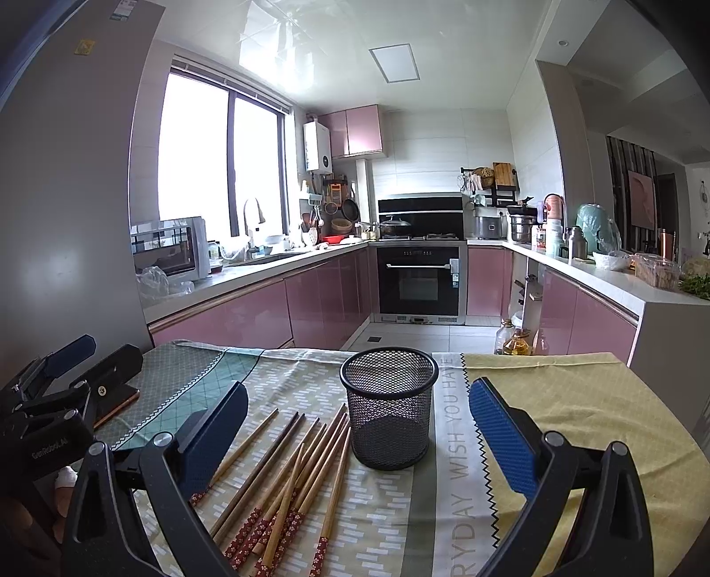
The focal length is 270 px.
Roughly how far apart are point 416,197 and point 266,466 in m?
2.75

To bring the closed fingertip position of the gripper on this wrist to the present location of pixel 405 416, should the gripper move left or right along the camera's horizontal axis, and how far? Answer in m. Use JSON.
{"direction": "right", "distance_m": 0.039}

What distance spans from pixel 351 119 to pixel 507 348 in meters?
2.58

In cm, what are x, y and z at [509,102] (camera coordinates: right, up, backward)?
(156.8, 210.0, -185.3)

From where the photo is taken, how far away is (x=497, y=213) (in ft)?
7.93

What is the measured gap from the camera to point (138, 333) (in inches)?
18.85

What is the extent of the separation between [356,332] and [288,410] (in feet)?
6.47

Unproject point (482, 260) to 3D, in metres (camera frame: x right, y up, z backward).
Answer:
(1.094, 0.410, -2.159)

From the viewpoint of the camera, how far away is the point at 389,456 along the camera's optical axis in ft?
0.74

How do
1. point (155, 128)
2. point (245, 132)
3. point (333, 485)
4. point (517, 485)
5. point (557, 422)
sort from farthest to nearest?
point (245, 132), point (155, 128), point (557, 422), point (333, 485), point (517, 485)

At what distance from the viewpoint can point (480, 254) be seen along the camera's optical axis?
214.9 centimetres

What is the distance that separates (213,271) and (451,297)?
76.84 inches

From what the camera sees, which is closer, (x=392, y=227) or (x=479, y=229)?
(x=479, y=229)

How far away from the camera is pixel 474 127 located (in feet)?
7.36

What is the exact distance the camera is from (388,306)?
8.443ft

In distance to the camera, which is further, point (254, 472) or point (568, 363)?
point (568, 363)

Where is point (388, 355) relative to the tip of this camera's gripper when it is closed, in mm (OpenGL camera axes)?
(32, -12, -143)

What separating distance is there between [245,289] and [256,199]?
0.75 m

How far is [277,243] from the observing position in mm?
1988

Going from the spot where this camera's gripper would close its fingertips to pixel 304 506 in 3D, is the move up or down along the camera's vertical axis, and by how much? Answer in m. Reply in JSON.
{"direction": "down", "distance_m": 0.134}

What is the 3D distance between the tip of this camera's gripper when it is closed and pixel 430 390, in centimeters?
11.5

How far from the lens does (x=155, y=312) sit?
1.966 ft

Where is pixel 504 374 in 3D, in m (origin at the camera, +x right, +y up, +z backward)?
(0.219, -0.099, -0.352)

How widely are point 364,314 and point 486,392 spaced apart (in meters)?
2.42

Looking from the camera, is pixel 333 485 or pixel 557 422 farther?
pixel 557 422

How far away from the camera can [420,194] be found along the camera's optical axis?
100.17 inches

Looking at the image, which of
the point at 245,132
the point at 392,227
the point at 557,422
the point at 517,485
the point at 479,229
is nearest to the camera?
the point at 517,485
